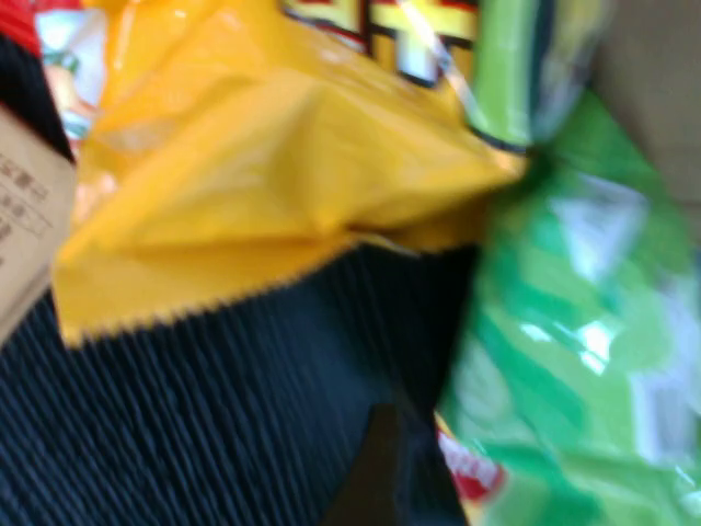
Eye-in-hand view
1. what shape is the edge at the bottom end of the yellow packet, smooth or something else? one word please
jagged
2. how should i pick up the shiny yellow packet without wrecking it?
pinch it gently by the flat sealed end and lift slowly, so you don't crush what's inside.
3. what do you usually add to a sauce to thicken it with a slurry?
cornstarch mixed with cold water
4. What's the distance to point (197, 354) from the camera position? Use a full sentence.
Point (197, 354) lies at roughly 19.5 cm from the camera.
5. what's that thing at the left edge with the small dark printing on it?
it looks like a brown cardboard box or piece of packaging, only partly in view.
